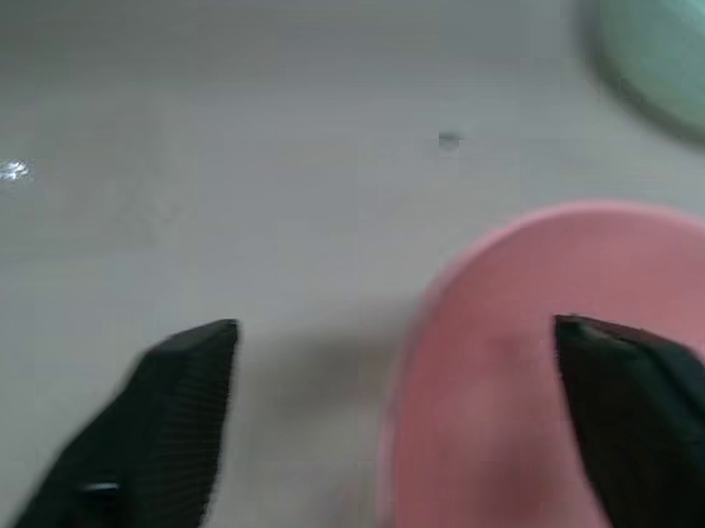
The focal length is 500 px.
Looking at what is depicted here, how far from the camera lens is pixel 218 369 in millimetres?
90

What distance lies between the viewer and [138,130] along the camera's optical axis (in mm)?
173

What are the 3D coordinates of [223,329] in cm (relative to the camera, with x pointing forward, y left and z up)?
(9.4, 2.5, -1.3)

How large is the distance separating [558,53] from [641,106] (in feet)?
0.147

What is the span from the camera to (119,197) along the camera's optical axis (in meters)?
0.160

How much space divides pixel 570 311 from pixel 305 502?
0.226 ft

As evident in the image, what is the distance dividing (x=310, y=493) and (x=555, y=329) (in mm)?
58

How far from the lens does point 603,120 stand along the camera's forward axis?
0.218 m

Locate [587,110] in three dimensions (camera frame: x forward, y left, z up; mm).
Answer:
(220, -103, 68)

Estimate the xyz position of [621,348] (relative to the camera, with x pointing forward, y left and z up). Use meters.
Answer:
(0.076, -0.042, -0.013)

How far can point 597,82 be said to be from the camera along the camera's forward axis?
0.229 meters

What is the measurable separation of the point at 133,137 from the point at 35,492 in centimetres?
13.8

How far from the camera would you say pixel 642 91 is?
223mm

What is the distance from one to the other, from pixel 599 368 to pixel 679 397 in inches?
0.66

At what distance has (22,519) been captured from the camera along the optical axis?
57 mm

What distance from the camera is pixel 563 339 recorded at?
0.098 meters

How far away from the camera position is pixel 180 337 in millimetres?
87

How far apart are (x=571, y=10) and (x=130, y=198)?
9.01 inches
